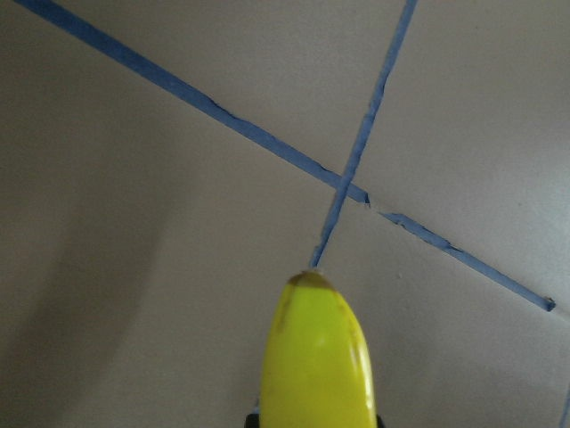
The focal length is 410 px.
From where the picture was taken, the point at (149, 30) is about 231 millimeters away.
The photo places the point at (464, 76) at a depth of 356 millimeters.
Relative to the camera, the point at (23, 241) sits at a depth of 209 millimeters.
The range from the camera to the point at (128, 376) is 238 millimeters.
Depth comparison of the point at (520, 348) and the point at (411, 380): the farther is the point at (520, 348).
The photo places the point at (370, 334) at a depth of 324 millimeters.
